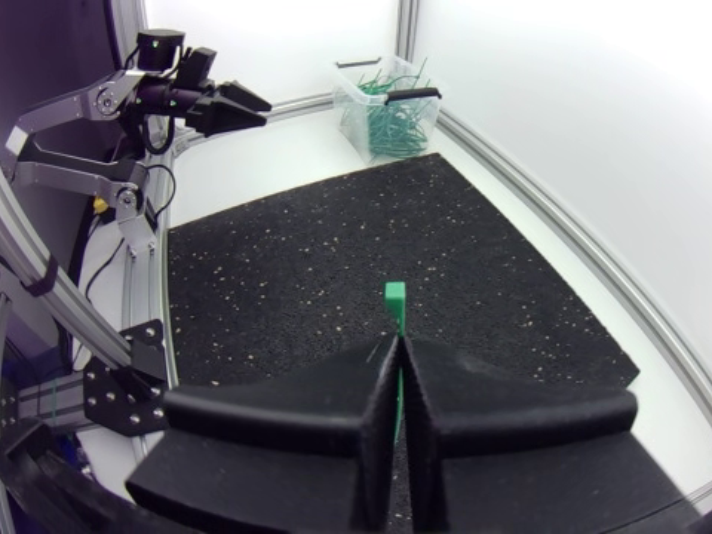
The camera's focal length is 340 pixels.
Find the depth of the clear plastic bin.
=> ~0.595m
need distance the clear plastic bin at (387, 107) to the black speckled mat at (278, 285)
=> ~0.378m
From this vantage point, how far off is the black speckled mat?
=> ~0.466m
